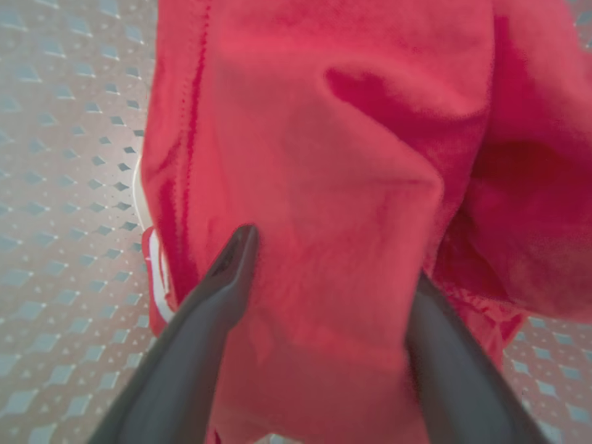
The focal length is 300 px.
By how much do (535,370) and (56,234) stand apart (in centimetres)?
21.7

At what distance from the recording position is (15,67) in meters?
0.100

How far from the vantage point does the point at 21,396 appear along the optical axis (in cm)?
10.1

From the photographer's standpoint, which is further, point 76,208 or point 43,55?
point 76,208

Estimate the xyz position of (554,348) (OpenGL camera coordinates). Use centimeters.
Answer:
(11.9, -5.9, -12.6)

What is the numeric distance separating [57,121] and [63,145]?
0.011 m

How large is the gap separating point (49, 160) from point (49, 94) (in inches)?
1.10

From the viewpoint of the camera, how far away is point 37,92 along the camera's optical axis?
11.0 cm

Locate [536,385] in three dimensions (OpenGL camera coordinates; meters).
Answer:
(0.103, -0.070, -0.118)

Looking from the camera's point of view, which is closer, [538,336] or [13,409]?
[13,409]

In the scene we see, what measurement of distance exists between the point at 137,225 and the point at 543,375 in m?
0.217

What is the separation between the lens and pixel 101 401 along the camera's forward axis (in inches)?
4.82

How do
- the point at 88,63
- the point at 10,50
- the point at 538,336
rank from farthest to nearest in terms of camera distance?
the point at 538,336, the point at 88,63, the point at 10,50

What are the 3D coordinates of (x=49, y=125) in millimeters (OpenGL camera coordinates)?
(-96, 38, -121)

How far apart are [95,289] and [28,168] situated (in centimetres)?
5.8

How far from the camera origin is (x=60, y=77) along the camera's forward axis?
113mm

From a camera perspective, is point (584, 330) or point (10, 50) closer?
point (10, 50)

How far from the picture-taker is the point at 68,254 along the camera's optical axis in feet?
0.454

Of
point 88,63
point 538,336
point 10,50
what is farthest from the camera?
point 538,336

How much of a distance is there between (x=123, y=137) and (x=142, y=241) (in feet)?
0.186

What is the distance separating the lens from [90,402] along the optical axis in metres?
0.119

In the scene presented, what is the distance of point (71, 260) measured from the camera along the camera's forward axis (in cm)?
13.9

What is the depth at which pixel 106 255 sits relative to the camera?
0.157m
